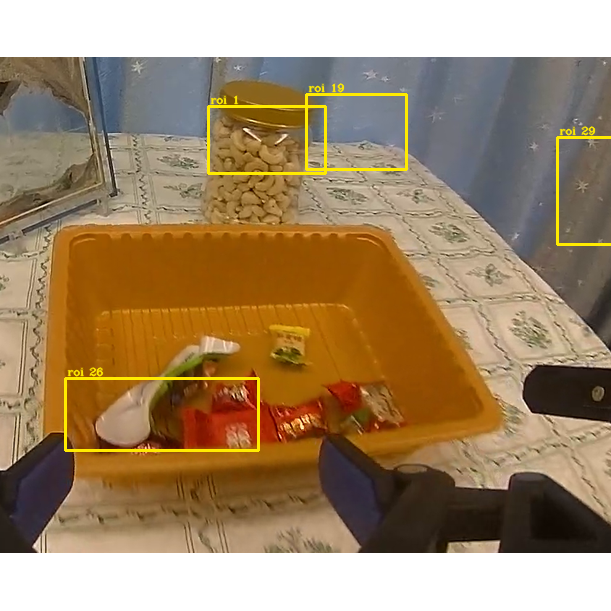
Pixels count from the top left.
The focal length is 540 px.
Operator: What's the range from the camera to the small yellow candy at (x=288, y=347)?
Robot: It's 15.8 inches away.
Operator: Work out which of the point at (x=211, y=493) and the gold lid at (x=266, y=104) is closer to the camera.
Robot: Should be the point at (x=211, y=493).
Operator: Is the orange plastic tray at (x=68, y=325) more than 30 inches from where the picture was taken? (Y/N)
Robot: N
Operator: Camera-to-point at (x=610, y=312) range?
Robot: About 53.0 inches.
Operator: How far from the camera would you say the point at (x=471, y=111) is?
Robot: Around 37.5 inches.
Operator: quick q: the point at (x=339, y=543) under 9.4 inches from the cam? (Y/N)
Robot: N
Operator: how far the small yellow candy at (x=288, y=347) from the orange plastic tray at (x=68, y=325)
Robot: Estimated: 6.5 inches.
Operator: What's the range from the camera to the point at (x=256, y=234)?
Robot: About 16.3 inches.
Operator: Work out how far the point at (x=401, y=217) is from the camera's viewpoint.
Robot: Estimated at 25.3 inches.
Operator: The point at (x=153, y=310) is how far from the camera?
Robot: Roughly 16.2 inches from the viewpoint.
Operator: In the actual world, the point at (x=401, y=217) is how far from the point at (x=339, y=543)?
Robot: Approximately 17.0 inches.
